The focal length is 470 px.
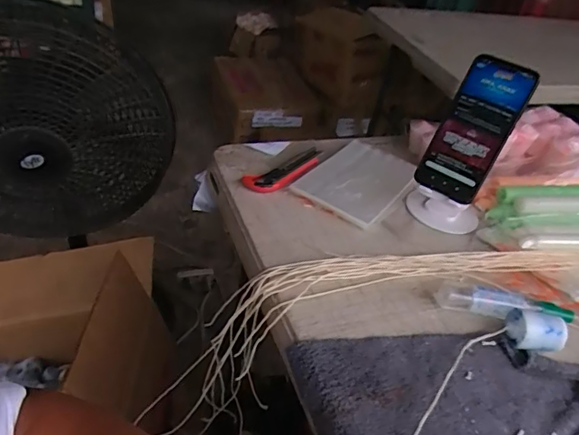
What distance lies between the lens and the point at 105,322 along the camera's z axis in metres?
0.699

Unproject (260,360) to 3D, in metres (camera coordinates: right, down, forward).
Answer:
(-0.054, 0.262, 0.869)

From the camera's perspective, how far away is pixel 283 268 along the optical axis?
19.25 inches

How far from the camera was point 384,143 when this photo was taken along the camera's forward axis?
0.764 metres

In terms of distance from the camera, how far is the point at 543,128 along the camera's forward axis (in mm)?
706

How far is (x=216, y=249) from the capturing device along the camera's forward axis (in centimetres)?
160.3

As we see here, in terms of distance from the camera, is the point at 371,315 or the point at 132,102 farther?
the point at 132,102

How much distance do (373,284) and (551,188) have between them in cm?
30.1

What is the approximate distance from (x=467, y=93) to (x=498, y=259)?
197mm

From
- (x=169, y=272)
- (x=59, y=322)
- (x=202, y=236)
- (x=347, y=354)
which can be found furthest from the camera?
(x=202, y=236)

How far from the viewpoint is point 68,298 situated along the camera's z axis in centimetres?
86.4

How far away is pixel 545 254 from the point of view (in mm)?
551

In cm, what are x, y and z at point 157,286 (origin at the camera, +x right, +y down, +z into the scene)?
(-40.1, 20.9, 143.7)

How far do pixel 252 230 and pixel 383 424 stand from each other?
10.06 inches

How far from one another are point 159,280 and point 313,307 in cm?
106.5

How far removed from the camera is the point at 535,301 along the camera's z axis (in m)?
0.482

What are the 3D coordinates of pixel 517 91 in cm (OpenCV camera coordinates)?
(25.5, -14.1, 53.0)

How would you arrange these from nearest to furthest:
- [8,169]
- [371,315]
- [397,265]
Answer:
[371,315] → [397,265] → [8,169]

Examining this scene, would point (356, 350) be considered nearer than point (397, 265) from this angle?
Yes

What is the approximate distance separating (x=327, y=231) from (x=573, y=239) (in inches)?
12.03

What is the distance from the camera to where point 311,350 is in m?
0.418

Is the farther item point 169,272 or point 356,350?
point 169,272

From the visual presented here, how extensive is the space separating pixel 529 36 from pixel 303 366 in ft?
4.946
